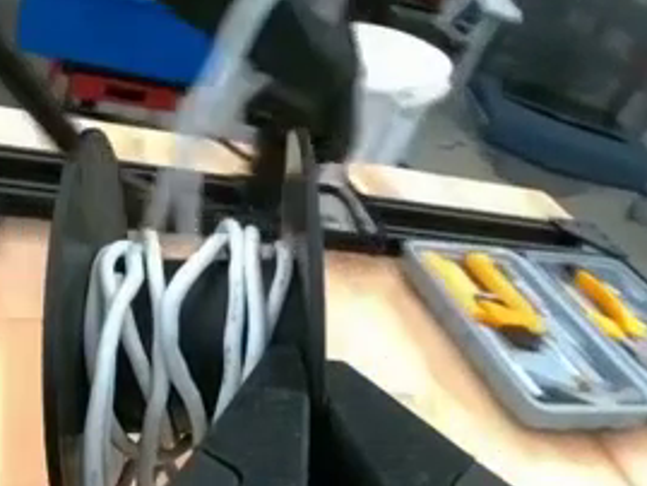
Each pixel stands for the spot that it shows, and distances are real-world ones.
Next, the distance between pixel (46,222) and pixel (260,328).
approx 0.486 meters
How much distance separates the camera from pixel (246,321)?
About 0.114 meters from the camera.
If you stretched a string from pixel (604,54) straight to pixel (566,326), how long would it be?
Best guess: 2.071 meters.
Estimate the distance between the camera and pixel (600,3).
2.509 meters from the camera.
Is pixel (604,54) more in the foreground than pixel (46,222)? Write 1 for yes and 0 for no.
0
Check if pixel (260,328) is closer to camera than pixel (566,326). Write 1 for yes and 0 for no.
1
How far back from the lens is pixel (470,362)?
0.591 meters.
